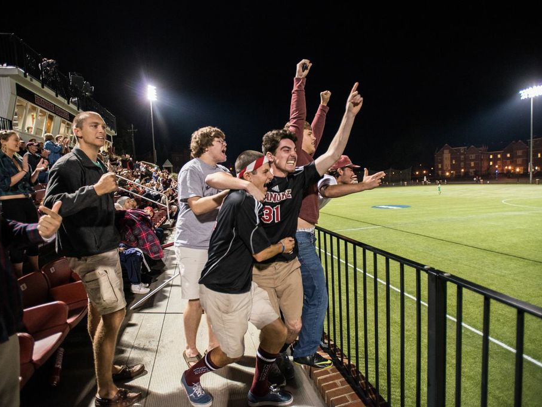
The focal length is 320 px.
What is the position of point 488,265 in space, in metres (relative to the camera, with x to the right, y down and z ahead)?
(4.74, 1.36, 6.98)

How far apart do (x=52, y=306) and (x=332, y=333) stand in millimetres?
3034

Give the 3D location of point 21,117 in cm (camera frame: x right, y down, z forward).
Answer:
(-1242, -428, 1567)

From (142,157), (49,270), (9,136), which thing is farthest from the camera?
(142,157)

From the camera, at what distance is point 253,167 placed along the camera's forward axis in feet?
7.23

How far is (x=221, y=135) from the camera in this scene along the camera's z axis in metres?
3.04

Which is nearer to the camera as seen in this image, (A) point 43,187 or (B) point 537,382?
(B) point 537,382

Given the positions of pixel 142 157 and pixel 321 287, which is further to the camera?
pixel 142 157

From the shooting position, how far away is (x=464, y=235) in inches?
408

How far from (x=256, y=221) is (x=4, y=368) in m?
1.44

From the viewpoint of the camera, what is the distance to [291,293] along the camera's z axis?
251cm

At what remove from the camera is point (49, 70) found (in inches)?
715

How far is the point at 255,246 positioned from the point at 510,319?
4.10 metres

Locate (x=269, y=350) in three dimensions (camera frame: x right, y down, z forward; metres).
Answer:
(-0.01, 1.07, 2.30)

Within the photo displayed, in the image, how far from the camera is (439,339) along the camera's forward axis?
1.69 metres

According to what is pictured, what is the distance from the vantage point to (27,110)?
633 inches

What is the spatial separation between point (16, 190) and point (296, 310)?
420cm

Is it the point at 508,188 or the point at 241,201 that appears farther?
the point at 508,188

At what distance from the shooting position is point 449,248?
8.61 m

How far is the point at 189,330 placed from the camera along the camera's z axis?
2.96 metres

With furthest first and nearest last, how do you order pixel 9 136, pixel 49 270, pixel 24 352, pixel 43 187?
pixel 43 187 → pixel 9 136 → pixel 49 270 → pixel 24 352

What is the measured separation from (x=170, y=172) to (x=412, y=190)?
99.5 feet

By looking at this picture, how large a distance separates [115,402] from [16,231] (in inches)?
59.4
